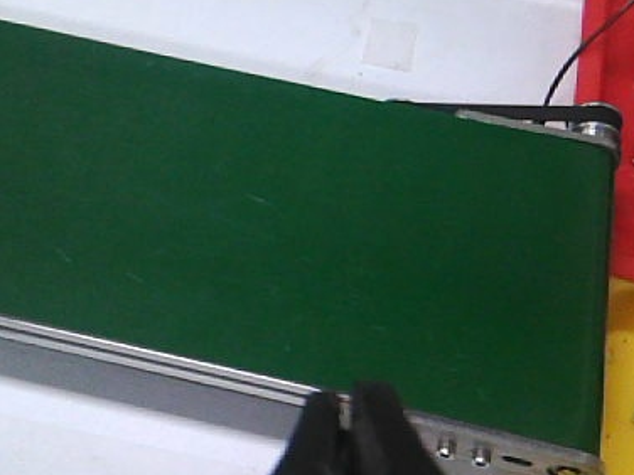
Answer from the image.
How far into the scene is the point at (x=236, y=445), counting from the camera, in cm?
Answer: Roughly 38.1cm.
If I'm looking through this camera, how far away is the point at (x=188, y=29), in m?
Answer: Roughly 0.513m from the viewpoint.
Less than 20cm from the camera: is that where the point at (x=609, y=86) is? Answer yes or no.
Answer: No
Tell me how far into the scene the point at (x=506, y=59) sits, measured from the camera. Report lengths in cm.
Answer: Its depth is about 50.7cm.
